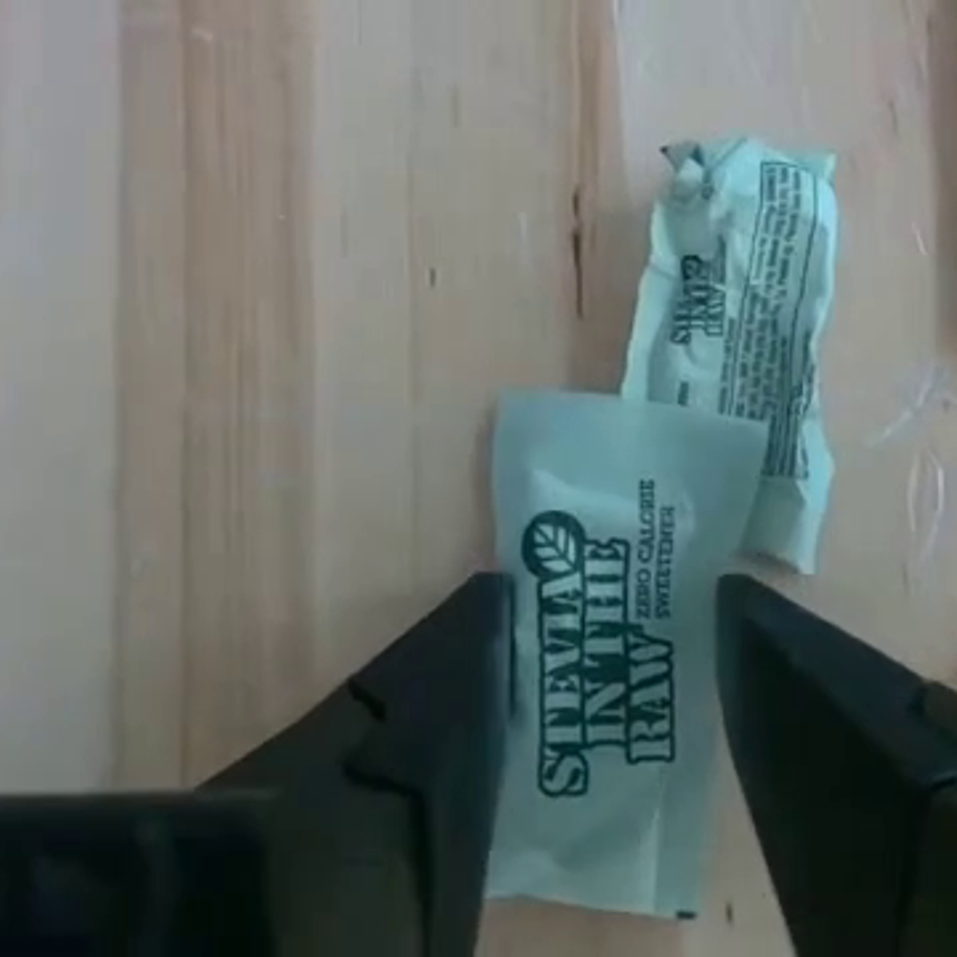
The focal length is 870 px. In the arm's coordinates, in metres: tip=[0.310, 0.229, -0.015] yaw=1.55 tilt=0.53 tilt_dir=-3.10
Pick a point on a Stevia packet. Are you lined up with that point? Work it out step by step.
Stevia packet: at (610, 652)
Spot straight below the gripper: (632, 622)
Error right in the picture ≈ -0.003 m
Error up in the picture ≈ -0.003 m
Picture right, in the arm's axes = (cos(yaw), sin(yaw)) = (cos(1.55), sin(1.55)) = (0.021, 1.000)
Picture up, in the arm's axes = (-sin(yaw), cos(yaw)) = (-1.000, 0.021)
Move = error right · picture right + error up · picture up = -0.003 · (0.021, 1.000) + (-0.003) · (-1.000, 0.021) = (0.003, -0.003) m
Goal = tip + move = (0.310, 0.229) + (0.003, -0.003) = (0.313, 0.226) m
Length of the move = √(0.003² + (-0.003)²) = 0.004 m
Lined up (within 0.02 m)? 0.004 < 0.02, so yes
